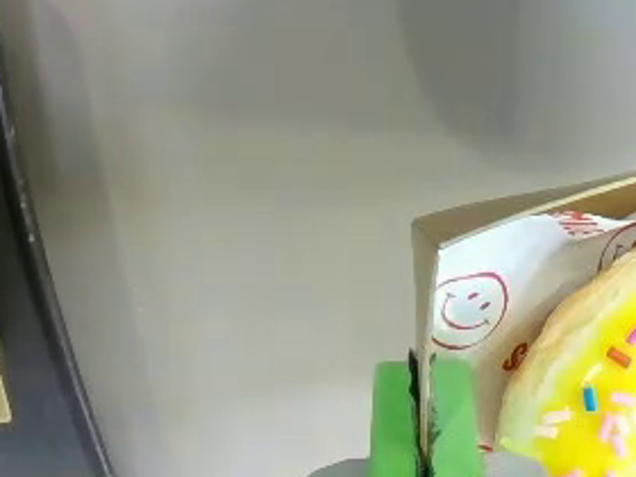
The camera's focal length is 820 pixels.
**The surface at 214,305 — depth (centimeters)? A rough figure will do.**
31 centimeters

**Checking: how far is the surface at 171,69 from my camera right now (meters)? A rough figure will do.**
0.27 meters

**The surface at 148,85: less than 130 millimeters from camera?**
Nope

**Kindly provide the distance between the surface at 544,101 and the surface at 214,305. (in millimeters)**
142 millimeters

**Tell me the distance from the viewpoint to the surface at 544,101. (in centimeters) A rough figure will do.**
28 centimeters

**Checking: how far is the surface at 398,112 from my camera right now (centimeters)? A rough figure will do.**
28 centimeters

